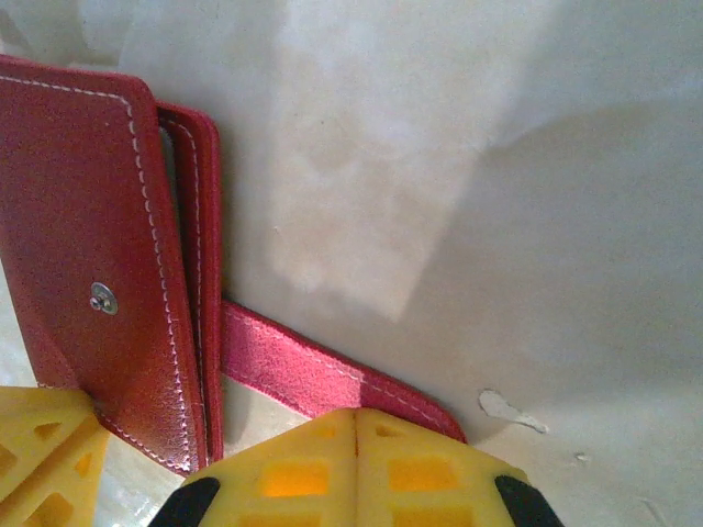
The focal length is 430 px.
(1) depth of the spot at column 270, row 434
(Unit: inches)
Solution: approximately 4.5 inches
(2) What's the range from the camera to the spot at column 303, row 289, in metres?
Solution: approximately 0.090 metres
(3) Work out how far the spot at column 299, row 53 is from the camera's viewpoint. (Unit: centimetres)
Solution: approximately 7.1 centimetres
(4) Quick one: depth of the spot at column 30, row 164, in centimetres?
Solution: approximately 9.2 centimetres
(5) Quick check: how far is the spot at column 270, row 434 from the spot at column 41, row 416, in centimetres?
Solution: approximately 6.5 centimetres
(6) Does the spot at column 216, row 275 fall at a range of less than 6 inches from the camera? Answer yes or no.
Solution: yes
